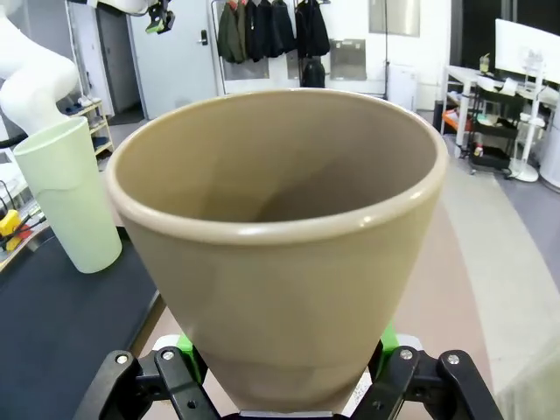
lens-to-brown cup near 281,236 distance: 0.05 m
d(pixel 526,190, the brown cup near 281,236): 2.75 m
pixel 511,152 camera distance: 2.15 m
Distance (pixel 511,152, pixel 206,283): 2.93 m
